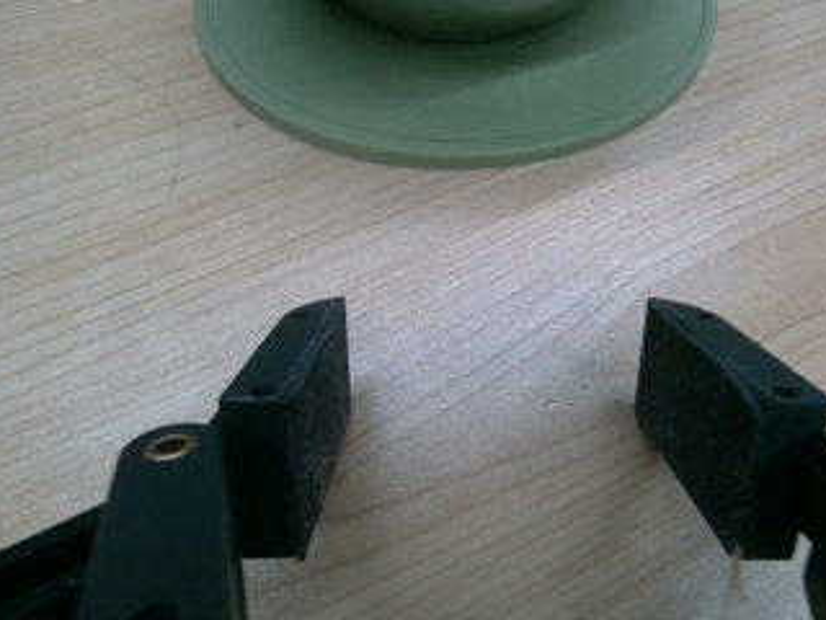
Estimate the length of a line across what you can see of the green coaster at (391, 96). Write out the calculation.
Real size ~ 12.6 cm
Edge pixels: (225, 83), (687, 83)
Size in pixels = 687 - 225 = 462 px
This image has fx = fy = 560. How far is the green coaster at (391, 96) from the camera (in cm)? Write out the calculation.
Distance from the camera = focal length * real size / size in pixels = 560 * 12.6 / 462 = 15.3 cm
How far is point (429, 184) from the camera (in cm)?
13.8
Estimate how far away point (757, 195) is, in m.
0.14
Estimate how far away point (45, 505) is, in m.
0.10
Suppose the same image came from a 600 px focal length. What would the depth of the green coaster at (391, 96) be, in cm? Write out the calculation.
Distance from the camera = focal length * real size / size in pixels = 600 * 12.6 / 462 = 16.4 cm
